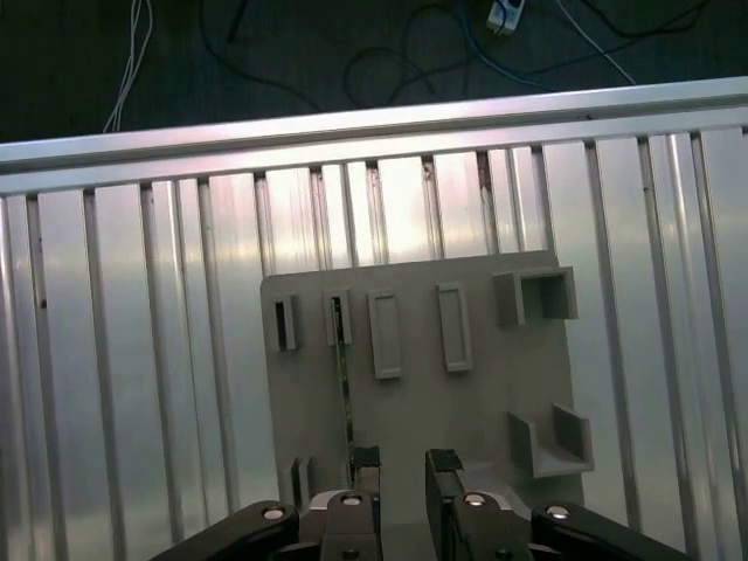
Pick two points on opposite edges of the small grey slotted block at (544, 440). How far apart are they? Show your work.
Physical span ≈ 5.0 cm
Edges: (511, 445), (590, 435)
Span in the image = sqrt((590 - 511)^2 + (445 - 435)^2) = 80 px
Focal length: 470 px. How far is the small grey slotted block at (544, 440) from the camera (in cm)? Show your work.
Depth = focal length * physical span / span in the image = 470 * 5.0 / 80 = 29.4 cm
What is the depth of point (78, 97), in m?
1.152
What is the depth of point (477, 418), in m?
0.315
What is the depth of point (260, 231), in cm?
32.8
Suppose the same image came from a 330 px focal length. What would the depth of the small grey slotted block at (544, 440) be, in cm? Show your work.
Depth = focal length * physical span / span in the image = 330 * 5.0 / 80 = 20.6 cm
